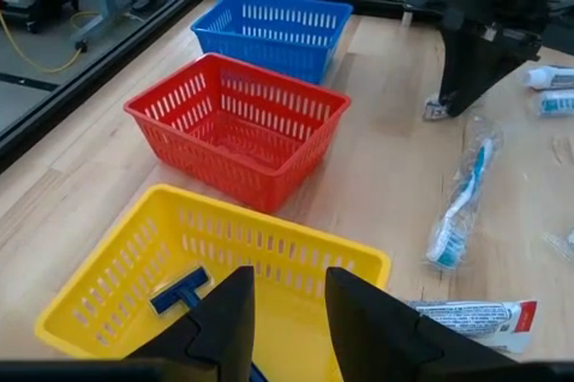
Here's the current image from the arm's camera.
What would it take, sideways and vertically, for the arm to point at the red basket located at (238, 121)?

left by 29 millimeters, up by 16 millimeters

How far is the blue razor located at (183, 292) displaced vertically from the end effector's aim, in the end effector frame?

down by 71 millimeters

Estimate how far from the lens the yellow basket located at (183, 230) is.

263 millimeters

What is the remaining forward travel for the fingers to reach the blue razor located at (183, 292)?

118 millimeters

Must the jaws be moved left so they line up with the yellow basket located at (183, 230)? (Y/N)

Y

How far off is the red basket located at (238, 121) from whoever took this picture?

380 millimeters

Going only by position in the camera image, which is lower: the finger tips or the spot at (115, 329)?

the spot at (115, 329)

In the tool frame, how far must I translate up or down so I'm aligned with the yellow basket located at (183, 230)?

down by 40 millimeters

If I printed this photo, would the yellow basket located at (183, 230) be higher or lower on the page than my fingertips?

higher

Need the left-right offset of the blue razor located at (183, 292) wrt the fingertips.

left by 57 millimeters

